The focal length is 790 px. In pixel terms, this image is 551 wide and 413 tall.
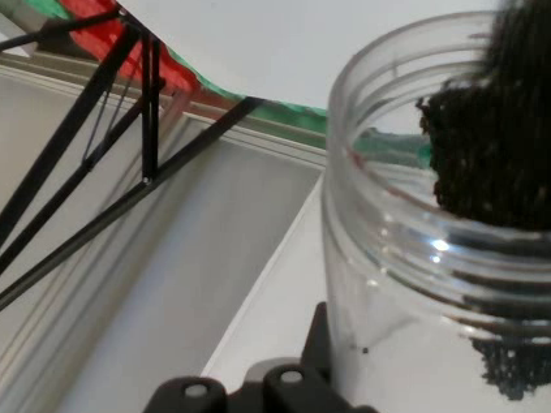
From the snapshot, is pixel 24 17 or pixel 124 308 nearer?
pixel 124 308

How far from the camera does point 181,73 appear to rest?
108.5 cm

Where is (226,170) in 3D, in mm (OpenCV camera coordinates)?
(-70, -52, 1118)

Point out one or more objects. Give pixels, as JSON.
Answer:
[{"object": "jar", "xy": [512, 344]}]

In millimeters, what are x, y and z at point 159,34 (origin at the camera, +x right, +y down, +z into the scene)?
(-114, -170, 784)

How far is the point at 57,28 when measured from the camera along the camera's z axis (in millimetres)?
905

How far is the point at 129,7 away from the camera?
0.76m

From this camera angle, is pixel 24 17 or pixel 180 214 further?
pixel 24 17

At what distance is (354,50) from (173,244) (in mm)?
612

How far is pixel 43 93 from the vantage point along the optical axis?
1750mm

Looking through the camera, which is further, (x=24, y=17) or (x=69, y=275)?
(x=24, y=17)

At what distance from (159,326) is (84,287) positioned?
15.4 cm

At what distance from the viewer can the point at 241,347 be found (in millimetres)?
914

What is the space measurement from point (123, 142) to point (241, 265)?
396mm

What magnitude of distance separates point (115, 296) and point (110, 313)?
0.03 metres

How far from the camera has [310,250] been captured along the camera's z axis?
3.024ft

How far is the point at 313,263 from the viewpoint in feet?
2.98

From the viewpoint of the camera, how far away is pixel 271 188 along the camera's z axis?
102.8cm
